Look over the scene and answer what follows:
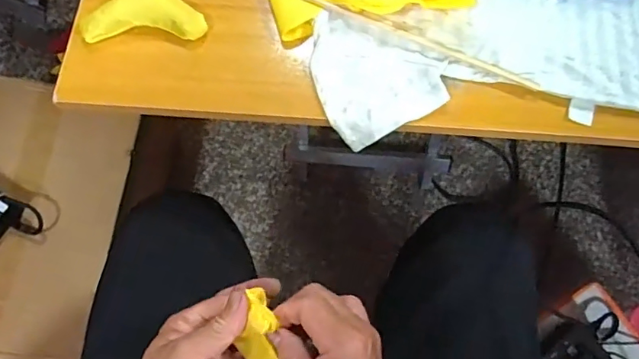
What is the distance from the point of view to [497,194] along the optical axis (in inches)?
36.89

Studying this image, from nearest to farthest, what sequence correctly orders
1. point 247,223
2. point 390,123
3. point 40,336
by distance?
point 390,123 < point 40,336 < point 247,223

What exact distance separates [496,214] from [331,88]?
605mm

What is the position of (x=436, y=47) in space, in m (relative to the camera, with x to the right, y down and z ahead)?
(0.106, -0.119, 0.451)

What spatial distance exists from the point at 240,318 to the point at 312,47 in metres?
0.25

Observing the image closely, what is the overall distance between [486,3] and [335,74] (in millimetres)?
159

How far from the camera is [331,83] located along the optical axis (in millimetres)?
445

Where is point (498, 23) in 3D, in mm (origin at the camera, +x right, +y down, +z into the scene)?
(165, -144, 458)

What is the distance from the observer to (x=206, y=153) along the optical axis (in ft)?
3.16

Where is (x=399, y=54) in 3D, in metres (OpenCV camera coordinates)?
(0.072, -0.113, 0.451)

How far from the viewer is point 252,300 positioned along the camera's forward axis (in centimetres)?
34.1

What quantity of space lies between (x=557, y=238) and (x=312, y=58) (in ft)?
2.20

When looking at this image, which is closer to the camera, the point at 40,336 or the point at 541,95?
the point at 541,95

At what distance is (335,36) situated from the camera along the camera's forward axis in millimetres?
459

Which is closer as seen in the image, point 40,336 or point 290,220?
point 40,336

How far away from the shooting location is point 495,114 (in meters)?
0.44

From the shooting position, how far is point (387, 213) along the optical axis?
93.0 centimetres

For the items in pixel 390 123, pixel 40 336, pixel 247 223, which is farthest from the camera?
pixel 247 223

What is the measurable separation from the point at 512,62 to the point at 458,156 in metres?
0.51

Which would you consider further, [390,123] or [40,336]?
[40,336]

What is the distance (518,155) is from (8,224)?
2.815ft

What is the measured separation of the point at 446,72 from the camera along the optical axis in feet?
1.45

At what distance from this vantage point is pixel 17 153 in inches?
30.77
